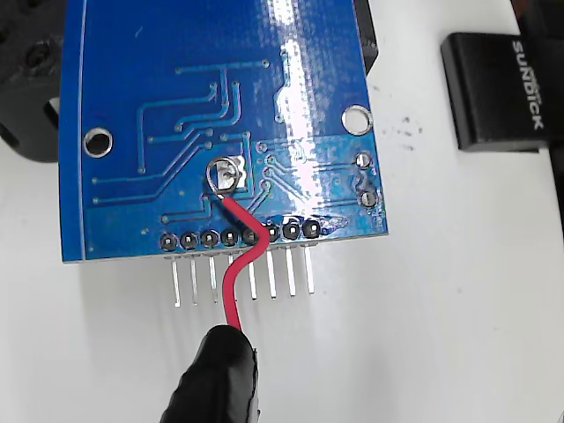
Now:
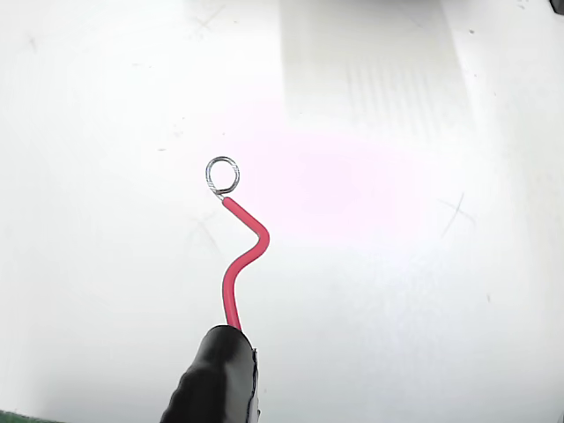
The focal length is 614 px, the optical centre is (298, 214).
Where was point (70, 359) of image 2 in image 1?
out of view
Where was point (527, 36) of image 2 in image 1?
[412, 207]
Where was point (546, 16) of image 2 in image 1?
[447, 161]
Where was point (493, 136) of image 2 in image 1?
[342, 384]
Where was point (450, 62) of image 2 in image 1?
[295, 274]
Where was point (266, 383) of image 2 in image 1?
out of view
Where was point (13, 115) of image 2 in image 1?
out of view
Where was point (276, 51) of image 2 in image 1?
[72, 273]
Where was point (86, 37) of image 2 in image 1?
out of view
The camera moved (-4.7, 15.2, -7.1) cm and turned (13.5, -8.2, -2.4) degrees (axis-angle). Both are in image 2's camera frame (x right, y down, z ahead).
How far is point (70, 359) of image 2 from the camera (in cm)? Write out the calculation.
Same point in image 1: out of view, so can't triangulate
Depth ≈ 22.7 cm
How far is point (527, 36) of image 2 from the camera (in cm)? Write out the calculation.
Same point in image 1: (412, 207)
Lens distortion: too large to triangulate
Depth ≈ 29.7 cm
